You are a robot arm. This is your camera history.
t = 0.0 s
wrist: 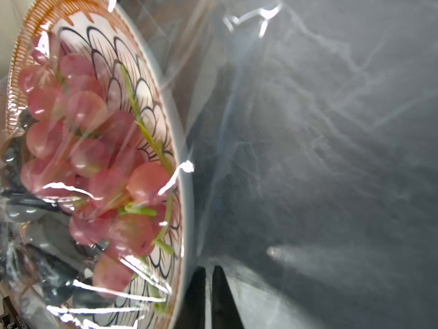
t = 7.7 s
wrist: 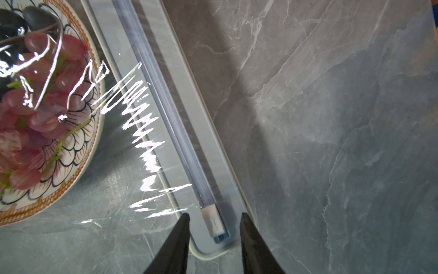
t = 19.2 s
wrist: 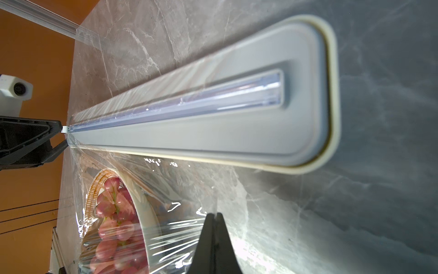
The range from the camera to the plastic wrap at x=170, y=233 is 0.17 meters.
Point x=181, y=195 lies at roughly 0.17 meters from the camera.
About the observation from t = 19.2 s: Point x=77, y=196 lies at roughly 0.42 meters from the camera.
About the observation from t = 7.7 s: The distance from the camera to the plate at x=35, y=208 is 0.13 meters.
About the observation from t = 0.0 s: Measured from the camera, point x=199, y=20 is 0.10 meters away.
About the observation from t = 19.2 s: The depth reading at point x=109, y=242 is 0.18 meters.
